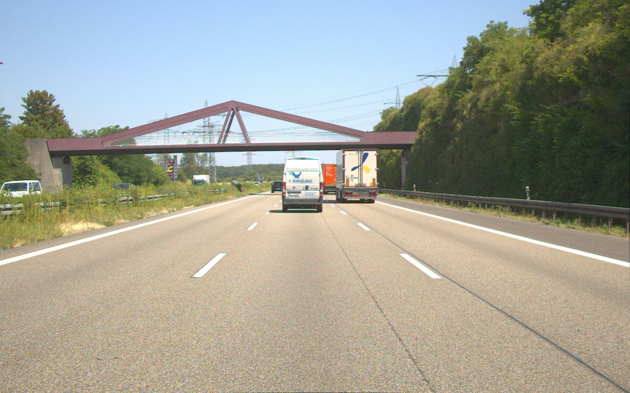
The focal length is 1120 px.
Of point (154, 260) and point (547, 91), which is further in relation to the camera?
point (547, 91)

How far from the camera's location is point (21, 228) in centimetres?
2659

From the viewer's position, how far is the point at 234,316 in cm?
1253

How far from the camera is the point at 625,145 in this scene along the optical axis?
4658 centimetres

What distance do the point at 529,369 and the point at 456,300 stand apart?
5123mm

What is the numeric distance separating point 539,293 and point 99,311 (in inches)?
242

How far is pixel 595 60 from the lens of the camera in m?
52.7

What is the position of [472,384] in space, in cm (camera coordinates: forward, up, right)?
(843, -143, 120)

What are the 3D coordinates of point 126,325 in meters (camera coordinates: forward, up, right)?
(11.77, -1.38, -1.96)

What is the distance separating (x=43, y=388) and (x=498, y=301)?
753 cm

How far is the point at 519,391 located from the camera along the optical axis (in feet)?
26.7

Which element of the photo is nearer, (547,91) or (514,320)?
(514,320)

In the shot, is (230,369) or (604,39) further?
(604,39)

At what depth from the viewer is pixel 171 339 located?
10760 millimetres

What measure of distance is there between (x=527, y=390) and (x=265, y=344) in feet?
9.93

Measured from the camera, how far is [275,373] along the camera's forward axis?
8925 millimetres

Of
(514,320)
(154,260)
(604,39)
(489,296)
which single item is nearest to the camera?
(514,320)

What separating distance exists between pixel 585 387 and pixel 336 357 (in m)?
2.27

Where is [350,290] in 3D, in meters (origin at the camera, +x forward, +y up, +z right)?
(15.68, -1.36, 0.52)

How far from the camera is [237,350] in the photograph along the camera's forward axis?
10.0 meters

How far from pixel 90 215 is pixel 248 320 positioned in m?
25.6

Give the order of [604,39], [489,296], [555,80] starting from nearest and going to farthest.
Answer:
[489,296]
[604,39]
[555,80]

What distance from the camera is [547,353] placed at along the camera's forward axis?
9.97 meters
